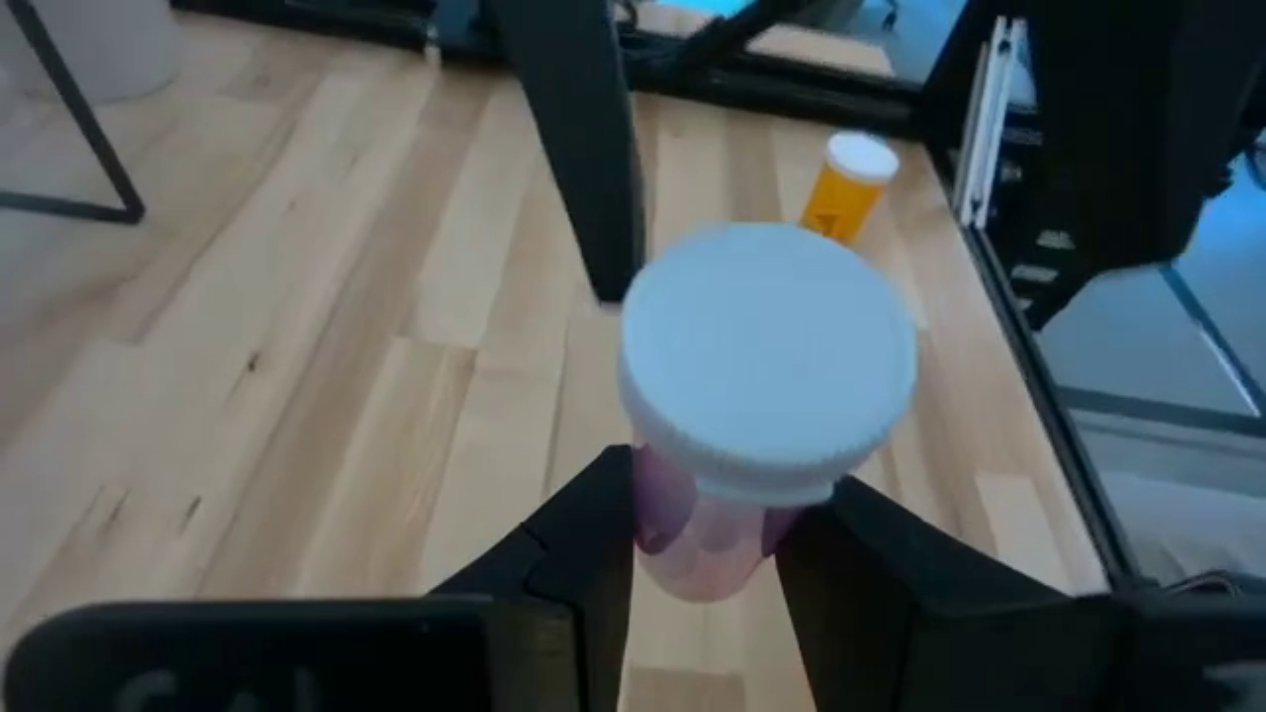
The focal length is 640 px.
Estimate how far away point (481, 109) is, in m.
0.479
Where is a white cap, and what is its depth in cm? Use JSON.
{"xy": [766, 349], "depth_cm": 5.6}
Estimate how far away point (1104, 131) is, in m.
0.067
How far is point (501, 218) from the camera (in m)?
0.403
